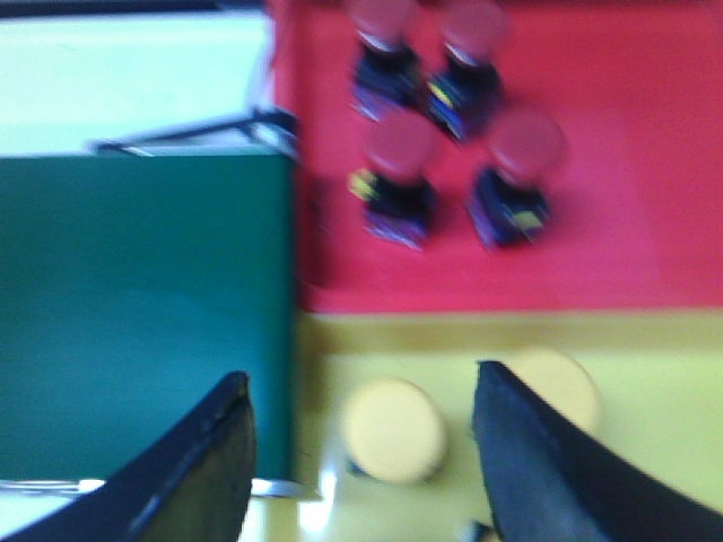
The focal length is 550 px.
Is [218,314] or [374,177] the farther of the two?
[374,177]

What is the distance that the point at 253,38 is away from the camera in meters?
0.399

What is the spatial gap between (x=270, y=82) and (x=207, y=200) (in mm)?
120

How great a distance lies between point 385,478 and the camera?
20.9 centimetres

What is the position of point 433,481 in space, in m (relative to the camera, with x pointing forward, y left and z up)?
(0.278, -0.038, -0.111)

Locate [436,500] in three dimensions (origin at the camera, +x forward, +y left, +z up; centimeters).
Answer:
(27.5, -3.9, -11.9)

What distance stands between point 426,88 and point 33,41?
0.283 m

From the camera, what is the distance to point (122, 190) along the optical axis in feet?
0.872

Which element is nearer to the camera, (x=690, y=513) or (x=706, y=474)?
(x=690, y=513)

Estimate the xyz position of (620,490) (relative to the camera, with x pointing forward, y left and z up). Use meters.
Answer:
(0.069, -0.032, -0.029)

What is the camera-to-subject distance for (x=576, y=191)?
345mm

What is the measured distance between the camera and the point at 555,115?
368 millimetres

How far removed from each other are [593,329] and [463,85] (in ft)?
0.502

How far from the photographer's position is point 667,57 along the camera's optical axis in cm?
38.7

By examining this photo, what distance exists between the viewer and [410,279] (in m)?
0.322

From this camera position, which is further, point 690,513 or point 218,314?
point 218,314

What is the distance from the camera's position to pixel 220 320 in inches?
9.48

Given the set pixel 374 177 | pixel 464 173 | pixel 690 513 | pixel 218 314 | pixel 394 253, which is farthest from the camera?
pixel 464 173

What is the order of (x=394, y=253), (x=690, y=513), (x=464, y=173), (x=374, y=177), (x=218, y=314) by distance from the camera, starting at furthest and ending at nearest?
(x=464, y=173) → (x=394, y=253) → (x=374, y=177) → (x=218, y=314) → (x=690, y=513)

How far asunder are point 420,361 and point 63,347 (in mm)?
173

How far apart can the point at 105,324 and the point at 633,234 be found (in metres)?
0.290

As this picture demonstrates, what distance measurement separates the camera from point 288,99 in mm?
336

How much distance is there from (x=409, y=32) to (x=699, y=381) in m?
0.242
